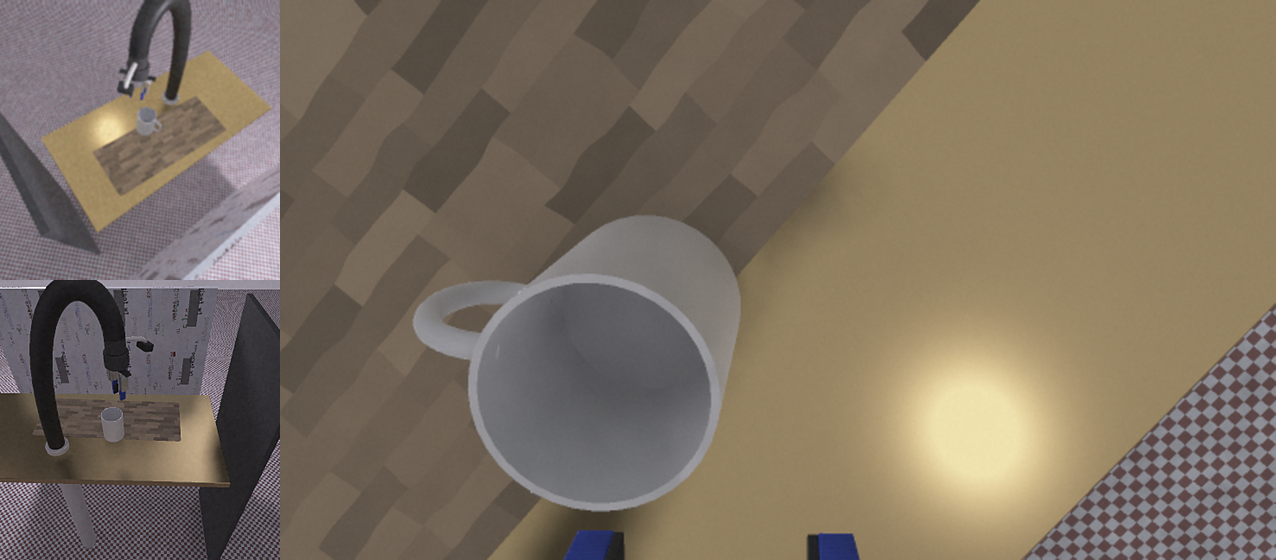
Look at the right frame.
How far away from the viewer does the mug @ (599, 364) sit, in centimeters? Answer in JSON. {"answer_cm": 40.5}
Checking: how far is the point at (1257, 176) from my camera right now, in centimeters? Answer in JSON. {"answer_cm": 38.3}
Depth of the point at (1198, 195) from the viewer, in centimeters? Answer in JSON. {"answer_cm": 38.6}
